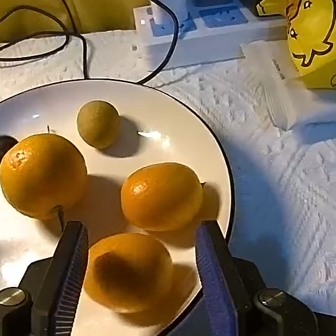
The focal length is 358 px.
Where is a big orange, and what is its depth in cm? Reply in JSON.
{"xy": [43, 174], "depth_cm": 15.8}
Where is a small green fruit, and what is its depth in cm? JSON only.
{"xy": [97, 122], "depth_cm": 20.0}
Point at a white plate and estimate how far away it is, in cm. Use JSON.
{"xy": [193, 128], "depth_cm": 18.5}
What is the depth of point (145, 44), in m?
0.26
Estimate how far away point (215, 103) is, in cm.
23.4
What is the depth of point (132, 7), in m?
0.31
